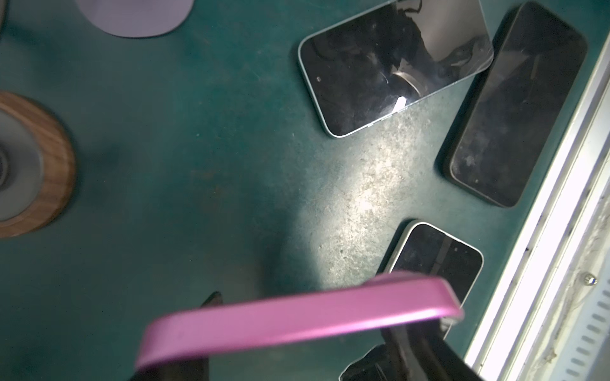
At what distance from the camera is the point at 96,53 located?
15.0 cm

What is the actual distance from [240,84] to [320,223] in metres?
0.118

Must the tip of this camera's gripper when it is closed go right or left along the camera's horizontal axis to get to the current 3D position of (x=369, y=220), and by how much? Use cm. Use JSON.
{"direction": "right", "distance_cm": 5.7}

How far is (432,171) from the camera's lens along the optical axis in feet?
0.595

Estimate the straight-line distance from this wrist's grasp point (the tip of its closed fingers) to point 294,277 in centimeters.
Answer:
8.4

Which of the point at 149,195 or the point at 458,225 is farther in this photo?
the point at 458,225

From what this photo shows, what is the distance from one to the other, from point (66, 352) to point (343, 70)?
0.290 m

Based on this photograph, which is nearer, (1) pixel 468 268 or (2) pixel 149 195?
(2) pixel 149 195

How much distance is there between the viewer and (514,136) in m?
0.177

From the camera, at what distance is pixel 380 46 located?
164 millimetres

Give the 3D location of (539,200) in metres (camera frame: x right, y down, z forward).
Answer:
(0.215, 0.014, 0.192)

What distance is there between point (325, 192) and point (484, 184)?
0.131m

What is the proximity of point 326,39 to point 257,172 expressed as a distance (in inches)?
4.17

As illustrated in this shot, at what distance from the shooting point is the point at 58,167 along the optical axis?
0.145m

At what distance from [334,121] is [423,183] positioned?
0.093 m

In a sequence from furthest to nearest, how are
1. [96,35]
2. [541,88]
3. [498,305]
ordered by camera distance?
1. [498,305]
2. [541,88]
3. [96,35]

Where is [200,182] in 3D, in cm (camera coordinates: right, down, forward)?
(-7.7, -0.2, 16.3)

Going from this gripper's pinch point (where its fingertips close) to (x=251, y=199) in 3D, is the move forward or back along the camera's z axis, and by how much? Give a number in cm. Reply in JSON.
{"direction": "forward", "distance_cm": 7.4}

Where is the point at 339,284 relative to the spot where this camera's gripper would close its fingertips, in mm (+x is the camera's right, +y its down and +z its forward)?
(33, 27, 86)

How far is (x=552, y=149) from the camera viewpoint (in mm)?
191

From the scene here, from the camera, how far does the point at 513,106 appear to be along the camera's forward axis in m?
0.175

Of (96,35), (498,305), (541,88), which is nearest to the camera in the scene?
(96,35)

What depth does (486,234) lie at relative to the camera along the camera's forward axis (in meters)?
0.190

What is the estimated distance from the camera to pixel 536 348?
0.660 ft

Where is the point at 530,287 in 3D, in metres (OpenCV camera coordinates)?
(0.213, 0.089, 0.198)

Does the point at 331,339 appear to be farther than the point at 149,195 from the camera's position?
Yes

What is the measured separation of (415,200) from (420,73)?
0.095 m
